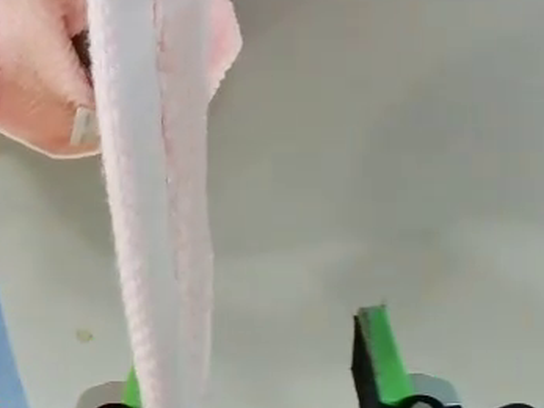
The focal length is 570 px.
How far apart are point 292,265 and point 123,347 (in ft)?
0.676

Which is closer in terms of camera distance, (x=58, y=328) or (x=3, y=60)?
(x=3, y=60)

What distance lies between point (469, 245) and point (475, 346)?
0.106m

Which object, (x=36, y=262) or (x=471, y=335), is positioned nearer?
(x=471, y=335)

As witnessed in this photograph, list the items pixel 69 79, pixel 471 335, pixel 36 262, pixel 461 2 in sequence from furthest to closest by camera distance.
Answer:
pixel 36 262
pixel 471 335
pixel 69 79
pixel 461 2

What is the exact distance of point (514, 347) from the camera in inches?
20.11

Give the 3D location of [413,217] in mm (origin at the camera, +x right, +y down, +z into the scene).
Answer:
(123, 12, 486)

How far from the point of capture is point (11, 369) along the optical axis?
1754mm

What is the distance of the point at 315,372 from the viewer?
21.56 inches

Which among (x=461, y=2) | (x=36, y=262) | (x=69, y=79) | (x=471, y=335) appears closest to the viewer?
(x=461, y=2)

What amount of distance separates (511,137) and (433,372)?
0.240 m

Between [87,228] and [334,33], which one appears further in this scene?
[87,228]

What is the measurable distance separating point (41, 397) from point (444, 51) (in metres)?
0.574

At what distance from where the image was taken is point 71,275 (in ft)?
1.820

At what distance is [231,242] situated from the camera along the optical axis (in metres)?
0.517

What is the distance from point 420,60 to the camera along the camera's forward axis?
44.5cm

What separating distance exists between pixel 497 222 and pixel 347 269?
142 millimetres

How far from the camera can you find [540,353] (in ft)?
1.672

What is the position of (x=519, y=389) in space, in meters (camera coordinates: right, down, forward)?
(0.253, 0.191, 0.525)

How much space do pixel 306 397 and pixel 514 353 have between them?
0.214 meters

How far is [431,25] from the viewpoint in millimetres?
435

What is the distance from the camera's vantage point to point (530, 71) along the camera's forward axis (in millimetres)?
434

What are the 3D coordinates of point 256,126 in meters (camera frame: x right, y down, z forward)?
(-0.013, -0.066, 0.482)
